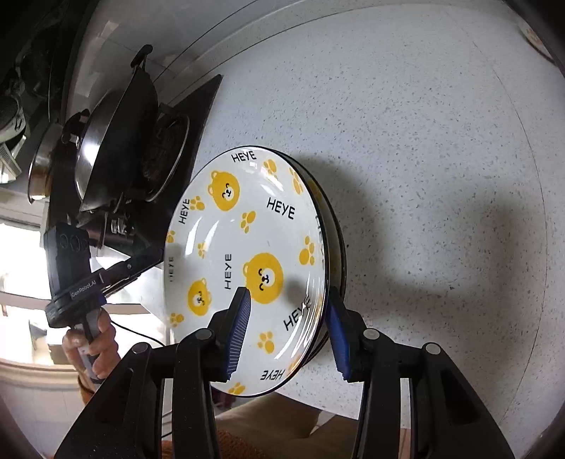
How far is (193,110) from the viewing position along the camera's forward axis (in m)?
0.361

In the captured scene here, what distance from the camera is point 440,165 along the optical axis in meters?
0.137

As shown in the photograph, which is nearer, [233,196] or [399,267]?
[399,267]

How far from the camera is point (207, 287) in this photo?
0.727ft

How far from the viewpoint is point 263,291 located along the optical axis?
0.615ft

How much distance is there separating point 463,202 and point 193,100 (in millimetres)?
498

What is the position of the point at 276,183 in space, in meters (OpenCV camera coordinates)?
(-0.006, -0.041, 0.172)

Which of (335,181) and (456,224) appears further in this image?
(335,181)

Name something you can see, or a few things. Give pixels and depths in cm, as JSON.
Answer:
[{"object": "bear plate", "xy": [247, 261], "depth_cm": 20.3}, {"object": "counter", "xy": [441, 141], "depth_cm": 13.7}]

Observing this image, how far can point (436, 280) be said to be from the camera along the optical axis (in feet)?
0.424

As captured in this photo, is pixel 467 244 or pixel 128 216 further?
pixel 128 216

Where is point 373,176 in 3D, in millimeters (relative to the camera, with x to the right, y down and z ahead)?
(77, -50, 168)

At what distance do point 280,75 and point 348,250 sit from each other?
0.886 ft

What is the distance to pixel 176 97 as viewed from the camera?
44.2cm

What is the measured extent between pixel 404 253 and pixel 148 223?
0.415 metres

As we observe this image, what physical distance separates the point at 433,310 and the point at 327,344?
0.091 meters

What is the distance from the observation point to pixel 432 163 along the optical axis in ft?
0.463

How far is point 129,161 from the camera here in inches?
11.27
